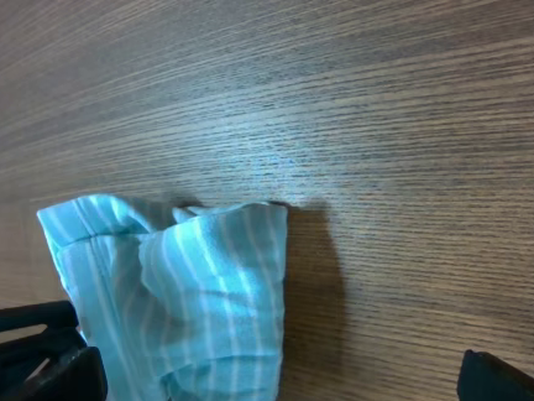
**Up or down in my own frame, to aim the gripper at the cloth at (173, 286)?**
down

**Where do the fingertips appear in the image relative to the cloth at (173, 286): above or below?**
below

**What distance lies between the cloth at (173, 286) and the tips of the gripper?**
~9.4 cm

